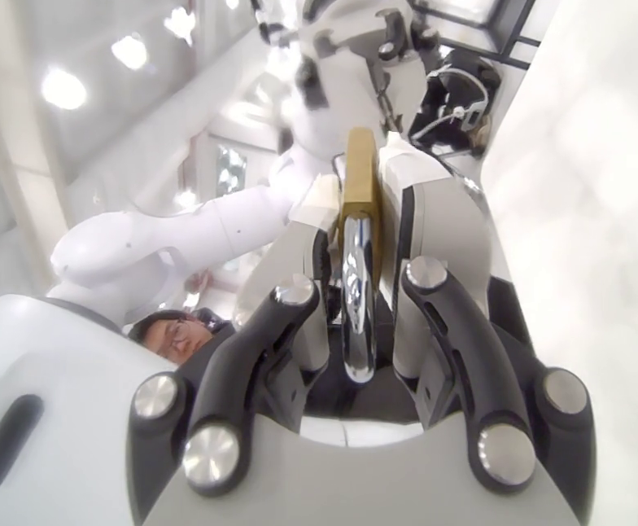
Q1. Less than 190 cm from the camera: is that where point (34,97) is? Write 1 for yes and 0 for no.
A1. 0

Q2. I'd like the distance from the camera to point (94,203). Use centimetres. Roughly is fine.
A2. approx. 406 cm

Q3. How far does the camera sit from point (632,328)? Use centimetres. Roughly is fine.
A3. approx. 24 cm

